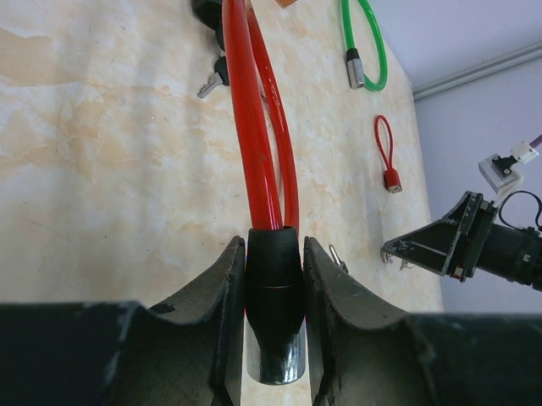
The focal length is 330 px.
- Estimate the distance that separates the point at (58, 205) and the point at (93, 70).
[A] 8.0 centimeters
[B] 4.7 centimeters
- A
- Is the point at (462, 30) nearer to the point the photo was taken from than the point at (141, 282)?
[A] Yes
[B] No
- B
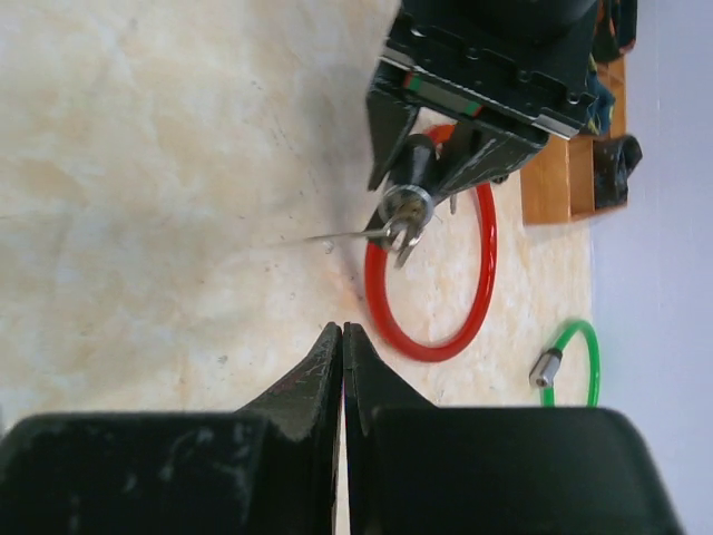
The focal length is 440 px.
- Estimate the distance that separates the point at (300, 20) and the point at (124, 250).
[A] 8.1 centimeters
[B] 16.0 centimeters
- B
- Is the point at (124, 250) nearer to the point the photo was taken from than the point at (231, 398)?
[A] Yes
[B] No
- A
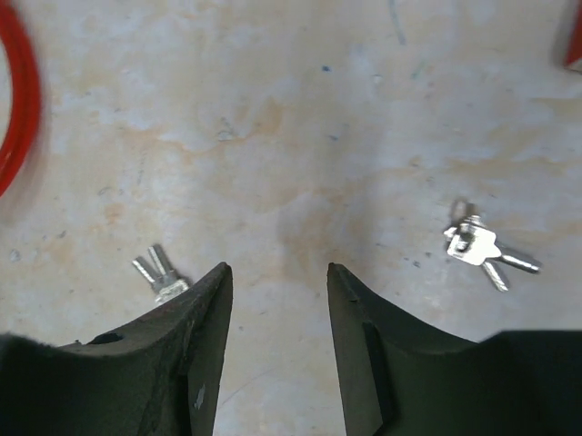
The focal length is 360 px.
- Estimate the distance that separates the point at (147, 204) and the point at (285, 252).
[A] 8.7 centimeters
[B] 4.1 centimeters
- A
